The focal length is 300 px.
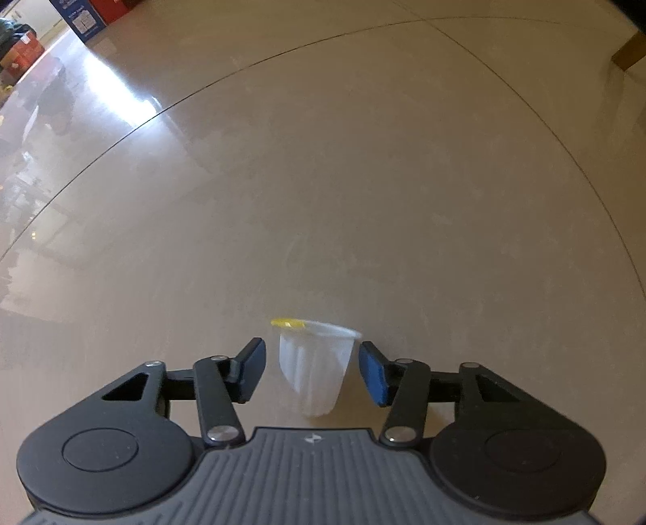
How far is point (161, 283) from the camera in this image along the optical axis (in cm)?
19.7

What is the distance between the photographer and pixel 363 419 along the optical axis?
154mm

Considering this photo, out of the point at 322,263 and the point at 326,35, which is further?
the point at 326,35

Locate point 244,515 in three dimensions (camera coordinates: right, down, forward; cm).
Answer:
(-1.2, 3.8, 3.5)

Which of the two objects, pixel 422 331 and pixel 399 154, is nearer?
pixel 422 331

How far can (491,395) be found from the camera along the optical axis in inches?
2.96

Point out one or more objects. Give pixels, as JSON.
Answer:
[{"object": "small ribbed white plastic cup", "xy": [315, 368]}]

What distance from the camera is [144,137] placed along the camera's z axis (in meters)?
0.247

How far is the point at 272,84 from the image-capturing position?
0.236m

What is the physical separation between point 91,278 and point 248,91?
0.746ft

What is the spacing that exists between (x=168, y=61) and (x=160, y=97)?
0.089 meters

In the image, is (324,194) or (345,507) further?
(324,194)

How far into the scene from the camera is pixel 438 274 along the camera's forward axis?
0.568 feet

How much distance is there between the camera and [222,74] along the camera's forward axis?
252mm

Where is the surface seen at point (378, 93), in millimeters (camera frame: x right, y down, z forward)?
(50, -158, 217)

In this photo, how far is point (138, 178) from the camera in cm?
23.1

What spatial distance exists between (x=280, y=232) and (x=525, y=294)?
0.168 metres

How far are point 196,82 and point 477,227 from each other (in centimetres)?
31.3
